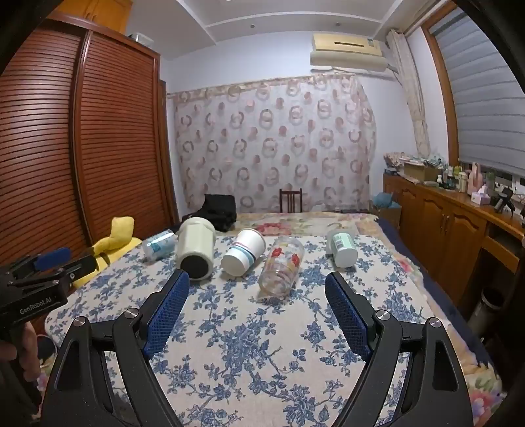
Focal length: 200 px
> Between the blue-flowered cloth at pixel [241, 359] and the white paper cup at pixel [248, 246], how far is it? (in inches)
Somewhere around 8.4 inches.
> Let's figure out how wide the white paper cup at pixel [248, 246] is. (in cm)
Just about 5.2 centimetres.
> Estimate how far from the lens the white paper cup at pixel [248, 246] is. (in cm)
Roughly 37.5 centimetres.
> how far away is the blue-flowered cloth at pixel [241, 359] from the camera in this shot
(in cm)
19.4 centimetres, roughly.
